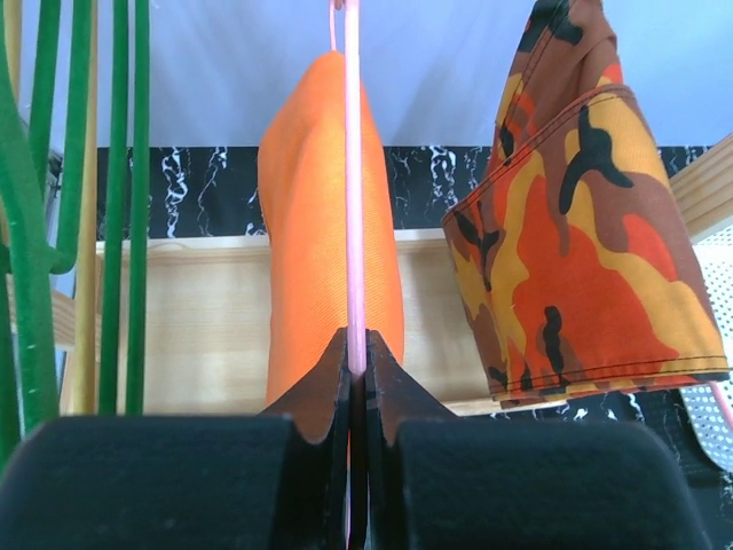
Query: Depth of the surface at column 441, row 334 from the viewer in inches? Use a full sentence.
Result: The distance between the camera and the surface at column 441, row 334 comes out to 23.1 inches.
Query: Depth of the surface at column 225, row 339 from the viewer in inches? Use a full sentence.
Result: The distance between the camera and the surface at column 225, row 339 comes out to 21.9 inches.
Query: Depth of the surface at column 527, row 172 from the viewer in inches? Use a full sentence.
Result: The distance between the camera and the surface at column 527, row 172 comes out to 14.1 inches.
